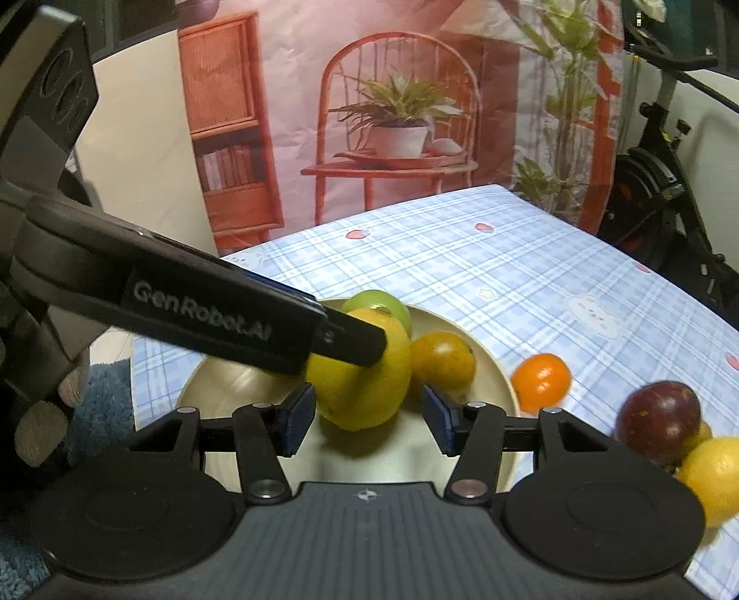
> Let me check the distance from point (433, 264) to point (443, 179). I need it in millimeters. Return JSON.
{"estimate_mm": 604}
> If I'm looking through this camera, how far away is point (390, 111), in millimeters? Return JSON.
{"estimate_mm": 736}
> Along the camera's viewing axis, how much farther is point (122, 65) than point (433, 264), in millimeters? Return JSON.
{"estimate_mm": 186}
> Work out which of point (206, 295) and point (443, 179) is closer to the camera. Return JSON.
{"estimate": "point (206, 295)"}
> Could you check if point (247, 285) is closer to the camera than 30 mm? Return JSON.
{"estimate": false}
